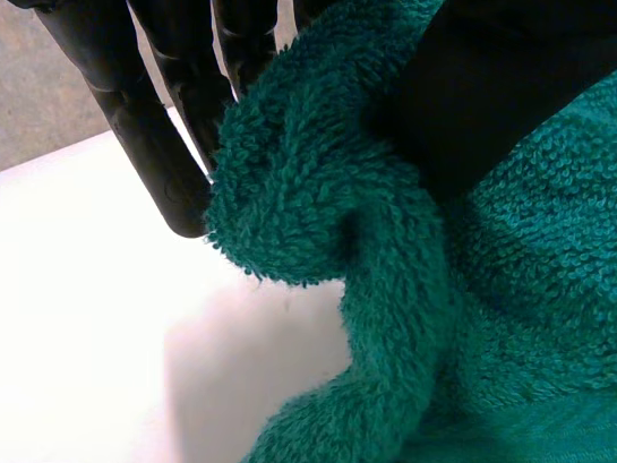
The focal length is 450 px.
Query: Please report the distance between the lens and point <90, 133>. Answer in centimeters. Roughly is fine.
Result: 64 cm
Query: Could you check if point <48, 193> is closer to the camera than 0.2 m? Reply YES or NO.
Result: NO
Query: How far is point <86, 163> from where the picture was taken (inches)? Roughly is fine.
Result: 21 in
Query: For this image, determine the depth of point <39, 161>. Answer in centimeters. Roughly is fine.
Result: 61 cm
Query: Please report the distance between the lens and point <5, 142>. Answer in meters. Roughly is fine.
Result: 0.61 m
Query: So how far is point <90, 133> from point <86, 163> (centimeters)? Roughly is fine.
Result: 12 cm
